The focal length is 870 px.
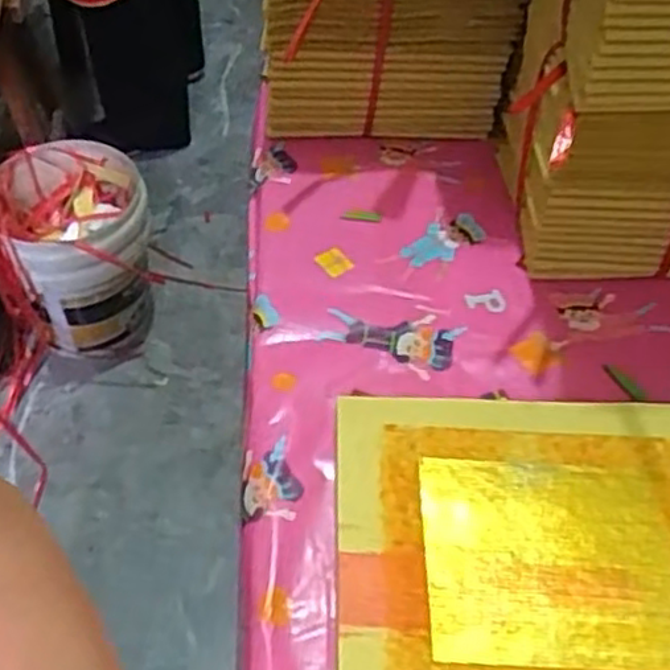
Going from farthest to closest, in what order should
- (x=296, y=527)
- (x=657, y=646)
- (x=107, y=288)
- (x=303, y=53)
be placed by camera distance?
1. (x=107, y=288)
2. (x=303, y=53)
3. (x=296, y=527)
4. (x=657, y=646)

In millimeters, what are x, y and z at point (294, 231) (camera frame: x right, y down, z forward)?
(-26, -66, 548)

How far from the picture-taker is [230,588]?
1.143m

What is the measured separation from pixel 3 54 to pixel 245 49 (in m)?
0.629

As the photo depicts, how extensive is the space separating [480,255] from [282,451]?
7.34 inches

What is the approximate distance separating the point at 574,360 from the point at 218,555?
0.782 m

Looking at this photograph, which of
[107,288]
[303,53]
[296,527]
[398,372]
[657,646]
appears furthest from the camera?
[107,288]

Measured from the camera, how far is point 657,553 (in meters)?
0.399

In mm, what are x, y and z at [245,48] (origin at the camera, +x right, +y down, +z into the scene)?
(-204, -650, 1911)

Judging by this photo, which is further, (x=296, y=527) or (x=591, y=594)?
(x=296, y=527)

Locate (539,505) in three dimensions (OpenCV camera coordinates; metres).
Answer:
(0.091, 0.076, 0.409)

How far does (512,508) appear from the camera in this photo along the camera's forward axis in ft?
1.334

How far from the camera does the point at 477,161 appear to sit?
59.8 cm

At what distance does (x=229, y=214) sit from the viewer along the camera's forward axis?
5.280ft

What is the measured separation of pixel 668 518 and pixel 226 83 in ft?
5.459

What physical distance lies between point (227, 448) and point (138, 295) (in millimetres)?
275

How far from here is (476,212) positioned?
56.3 cm

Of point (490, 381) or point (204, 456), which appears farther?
point (204, 456)

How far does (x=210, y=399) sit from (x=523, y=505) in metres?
1.025

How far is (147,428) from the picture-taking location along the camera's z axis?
135.1 cm

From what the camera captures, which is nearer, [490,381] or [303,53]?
[490,381]

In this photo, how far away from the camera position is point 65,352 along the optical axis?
1.391 meters

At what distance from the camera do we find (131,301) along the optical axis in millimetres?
1356
